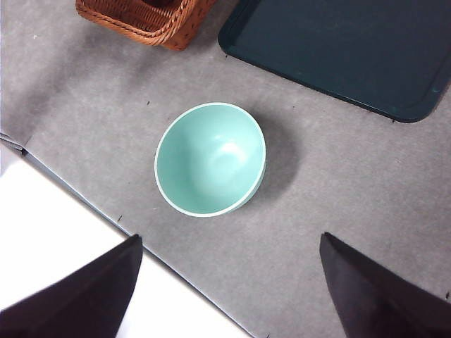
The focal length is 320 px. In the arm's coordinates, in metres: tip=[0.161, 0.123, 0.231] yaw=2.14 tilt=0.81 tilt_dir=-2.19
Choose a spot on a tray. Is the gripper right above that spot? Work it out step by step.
Tray: pixel (345, 49)
Spot straight below the gripper: (309, 272)
Error right in the picture ≈ 0.060 m
Error up in the picture ≈ 0.236 m
Picture right, in the arm's axes = (cos(yaw), sin(yaw)) = (cos(2.14), sin(2.14)) = (-0.539, 0.842)
Picture up, in the arm's axes = (-sin(yaw), cos(yaw)) = (-0.842, -0.539)
Move = error right × picture right + error up × picture up = 0.060 × (-0.539, 0.842) + 0.236 × (-0.842, -0.539) = (-0.231, -0.077) m
Target = tip + move = (0.161, 0.123) + (-0.231, -0.077) = (-0.070, 0.046) m
Distance to move = √((-0.231)² + (-0.077)²) = 0.243 m
Lined up (within 0.02 m)? 0.243 ≥ 0.02, so no
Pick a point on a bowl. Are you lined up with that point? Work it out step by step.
Bowl: pixel (210, 159)
Spot straight below the gripper: (309, 272)
Error right in the picture ≈ -0.102 m
Error up in the picture ≈ 0.126 m
Picture right, in the arm's axes = (cos(yaw), sin(yaw)) = (cos(2.14), sin(2.14)) = (-0.539, 0.842)
Picture up, in the arm's axes = (-sin(yaw), cos(yaw)) = (-0.842, -0.539)
Move = error right × picture right + error up × picture up = -0.102 × (-0.539, 0.842) + 0.126 × (-0.842, -0.539) = (-0.051, -0.154) m
Target = tip + move = (0.161, 0.123) + (-0.051, -0.154) = (0.110, -0.031) m
Distance to move = √((-0.051)² + (-0.154)²) = 0.162 m
Lined up (within 0.02 m)? 0.162 ≥ 0.02, so no
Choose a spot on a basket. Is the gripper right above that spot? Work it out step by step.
Basket: pixel (144, 17)
Spot straight below the gripper: (309, 272)
Error right in the picture ≈ -0.205 m
Error up in the picture ≈ 0.358 m
Picture right, in the arm's axes = (cos(yaw), sin(yaw)) = (cos(2.14), sin(2.14)) = (-0.539, 0.842)
Picture up, in the arm's axes = (-sin(yaw), cos(yaw)) = (-0.842, -0.539)
Move = error right × picture right + error up × picture up = -0.205 × (-0.539, 0.842) + 0.358 × (-0.842, -0.539) = (-0.191, -0.366) m
Target = tip + move = (0.161, 0.123) + (-0.191, -0.366) = (-0.030, -0.243) m
Distance to move = √((-0.191)² + (-0.366)²) = 0.413 m
Lined up (within 0.02 m)? 0.413 ≥ 0.02, so no
